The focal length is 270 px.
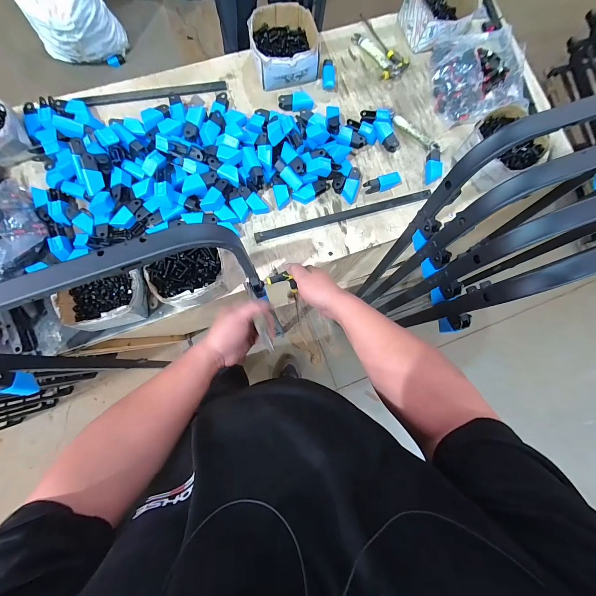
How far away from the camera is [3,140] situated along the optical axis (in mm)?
596

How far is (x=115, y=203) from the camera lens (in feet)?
2.047

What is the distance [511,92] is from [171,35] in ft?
6.284

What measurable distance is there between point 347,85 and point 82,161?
68.3cm

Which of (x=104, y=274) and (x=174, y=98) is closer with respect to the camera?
(x=104, y=274)

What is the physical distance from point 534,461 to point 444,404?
3.37 inches

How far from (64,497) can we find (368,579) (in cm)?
29.3

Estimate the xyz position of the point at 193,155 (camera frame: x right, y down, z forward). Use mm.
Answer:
(-238, -325, 622)

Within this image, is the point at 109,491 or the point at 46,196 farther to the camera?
the point at 46,196

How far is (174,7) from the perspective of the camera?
1.698m

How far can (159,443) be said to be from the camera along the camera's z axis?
1.098 ft

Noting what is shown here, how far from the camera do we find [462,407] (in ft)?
1.016

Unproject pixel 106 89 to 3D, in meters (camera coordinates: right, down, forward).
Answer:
(-0.488, -0.532, 0.697)

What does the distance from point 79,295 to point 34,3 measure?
5.562 feet

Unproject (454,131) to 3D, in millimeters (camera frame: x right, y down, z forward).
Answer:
(423, -449, 736)

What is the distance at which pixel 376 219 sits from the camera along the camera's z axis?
676 mm

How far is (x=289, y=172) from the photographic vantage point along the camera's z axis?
631 millimetres

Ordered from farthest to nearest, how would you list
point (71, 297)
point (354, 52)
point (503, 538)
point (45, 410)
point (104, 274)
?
point (45, 410) → point (354, 52) → point (71, 297) → point (104, 274) → point (503, 538)

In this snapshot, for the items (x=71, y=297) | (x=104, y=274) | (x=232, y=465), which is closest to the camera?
(x=232, y=465)

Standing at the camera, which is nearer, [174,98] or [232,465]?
[232,465]

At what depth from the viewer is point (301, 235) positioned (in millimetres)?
662

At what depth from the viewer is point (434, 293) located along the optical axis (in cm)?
57.3

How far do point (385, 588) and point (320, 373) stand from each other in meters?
1.199
